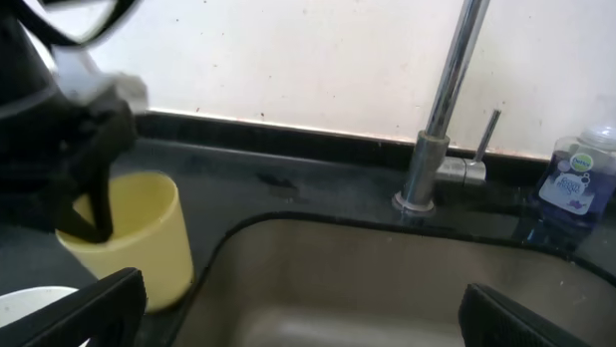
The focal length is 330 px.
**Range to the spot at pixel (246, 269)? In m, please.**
Estimated at 0.390 m.

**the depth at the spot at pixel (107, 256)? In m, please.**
I'd say 0.197 m.

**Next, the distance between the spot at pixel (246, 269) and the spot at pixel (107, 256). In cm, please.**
It comes to 20.9 cm.

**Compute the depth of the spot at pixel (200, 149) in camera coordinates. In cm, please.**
Close to 50.1 cm.

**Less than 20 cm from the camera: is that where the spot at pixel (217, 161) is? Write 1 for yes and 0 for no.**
0

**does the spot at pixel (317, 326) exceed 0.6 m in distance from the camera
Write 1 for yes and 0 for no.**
0

